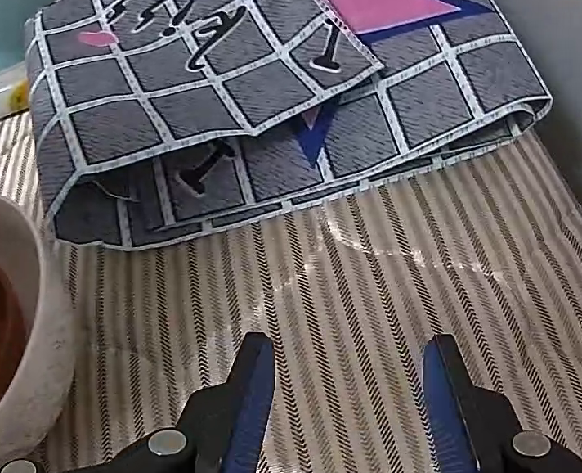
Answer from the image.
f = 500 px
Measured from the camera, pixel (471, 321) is 19.5 cm away.
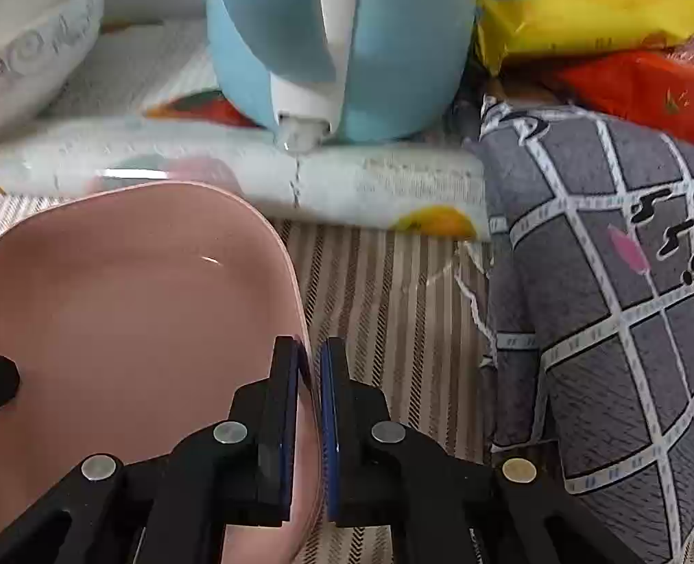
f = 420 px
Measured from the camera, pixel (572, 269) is 12.0 cm away.
